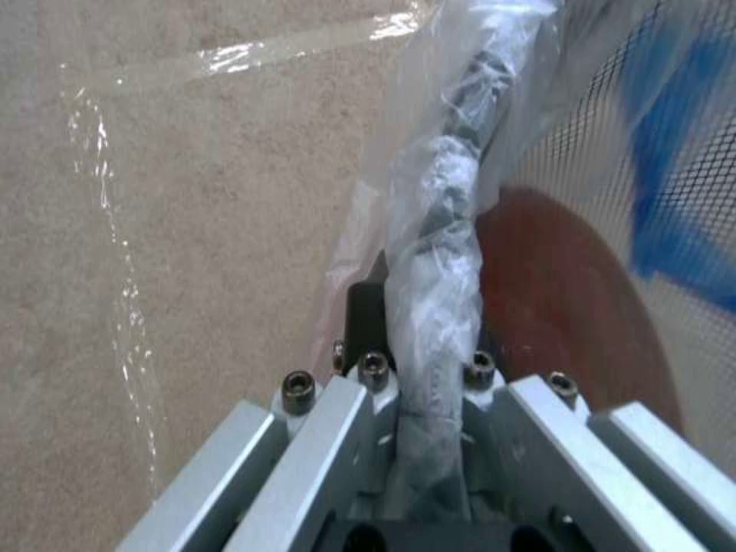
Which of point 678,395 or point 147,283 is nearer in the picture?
point 678,395

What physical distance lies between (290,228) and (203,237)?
116mm

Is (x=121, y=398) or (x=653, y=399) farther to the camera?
(x=121, y=398)

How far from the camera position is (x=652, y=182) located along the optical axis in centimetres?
18.2

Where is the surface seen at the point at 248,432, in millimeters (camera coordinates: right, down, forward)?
(-25, 25, 79)

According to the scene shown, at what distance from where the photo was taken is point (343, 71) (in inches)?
25.19

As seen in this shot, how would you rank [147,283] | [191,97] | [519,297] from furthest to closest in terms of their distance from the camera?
[191,97] → [147,283] → [519,297]

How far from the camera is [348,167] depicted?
0.582 meters

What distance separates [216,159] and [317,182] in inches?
5.80

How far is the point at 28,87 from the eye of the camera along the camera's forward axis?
51.6 centimetres

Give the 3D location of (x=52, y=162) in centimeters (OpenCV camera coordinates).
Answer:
(-42.1, -11.1, 49.1)

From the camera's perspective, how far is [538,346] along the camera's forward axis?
0.709ft

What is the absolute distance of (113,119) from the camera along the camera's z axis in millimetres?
530

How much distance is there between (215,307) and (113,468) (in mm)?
167

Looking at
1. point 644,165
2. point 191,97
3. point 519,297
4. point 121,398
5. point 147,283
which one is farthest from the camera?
point 191,97

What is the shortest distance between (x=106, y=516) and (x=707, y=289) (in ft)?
1.675

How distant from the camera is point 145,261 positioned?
0.474m

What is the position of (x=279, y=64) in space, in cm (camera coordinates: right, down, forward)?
(-14.7, -26.1, 61.7)

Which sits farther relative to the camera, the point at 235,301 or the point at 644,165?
the point at 235,301

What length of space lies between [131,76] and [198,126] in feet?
0.395

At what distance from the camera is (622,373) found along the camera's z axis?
20.2 centimetres

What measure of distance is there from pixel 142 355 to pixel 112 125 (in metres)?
0.268

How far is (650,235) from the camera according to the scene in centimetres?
19.0
